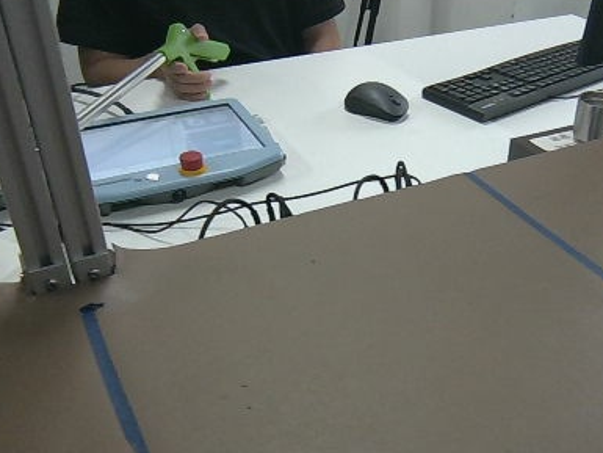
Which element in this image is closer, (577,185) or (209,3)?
(577,185)

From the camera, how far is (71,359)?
53.6 cm

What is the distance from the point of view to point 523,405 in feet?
1.561

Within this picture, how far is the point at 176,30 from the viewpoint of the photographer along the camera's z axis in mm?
1175

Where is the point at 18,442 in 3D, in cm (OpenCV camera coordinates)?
(-17.8, 13.7, 47.1)

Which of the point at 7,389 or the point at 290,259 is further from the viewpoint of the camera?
the point at 290,259

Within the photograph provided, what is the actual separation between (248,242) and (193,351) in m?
0.150

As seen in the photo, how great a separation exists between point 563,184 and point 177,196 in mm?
460

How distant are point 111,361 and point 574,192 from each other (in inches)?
18.64

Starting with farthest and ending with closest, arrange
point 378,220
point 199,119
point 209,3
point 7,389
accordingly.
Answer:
point 209,3 > point 199,119 > point 378,220 > point 7,389

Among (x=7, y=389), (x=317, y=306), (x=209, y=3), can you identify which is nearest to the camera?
(x=7, y=389)

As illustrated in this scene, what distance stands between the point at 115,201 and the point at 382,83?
1.861 ft

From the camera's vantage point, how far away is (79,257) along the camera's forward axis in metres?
0.594

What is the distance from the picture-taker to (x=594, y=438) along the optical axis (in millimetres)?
448

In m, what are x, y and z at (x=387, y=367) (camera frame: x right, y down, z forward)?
(0.062, 0.101, 0.515)

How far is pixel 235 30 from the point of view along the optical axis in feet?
4.729

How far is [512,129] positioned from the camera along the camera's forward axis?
109.9 centimetres

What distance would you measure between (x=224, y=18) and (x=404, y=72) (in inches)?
14.28

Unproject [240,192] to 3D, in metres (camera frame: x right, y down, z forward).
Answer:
(-0.077, -0.043, 0.947)

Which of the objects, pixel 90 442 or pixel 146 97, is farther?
pixel 146 97

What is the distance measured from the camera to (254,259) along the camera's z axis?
2.097 feet

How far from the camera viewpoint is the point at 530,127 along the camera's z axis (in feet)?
3.623

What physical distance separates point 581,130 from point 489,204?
10.69 inches
